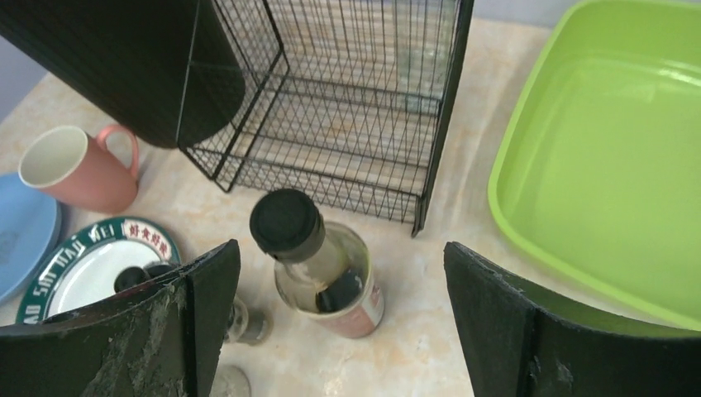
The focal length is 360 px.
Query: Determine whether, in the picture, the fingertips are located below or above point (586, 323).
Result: above
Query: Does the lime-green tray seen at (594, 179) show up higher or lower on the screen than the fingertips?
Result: higher
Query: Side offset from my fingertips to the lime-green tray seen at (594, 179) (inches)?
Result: 11.1 inches right
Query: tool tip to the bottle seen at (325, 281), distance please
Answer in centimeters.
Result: 6.0 centimeters
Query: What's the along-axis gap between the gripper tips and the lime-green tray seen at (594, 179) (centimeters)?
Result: 19.8 centimeters
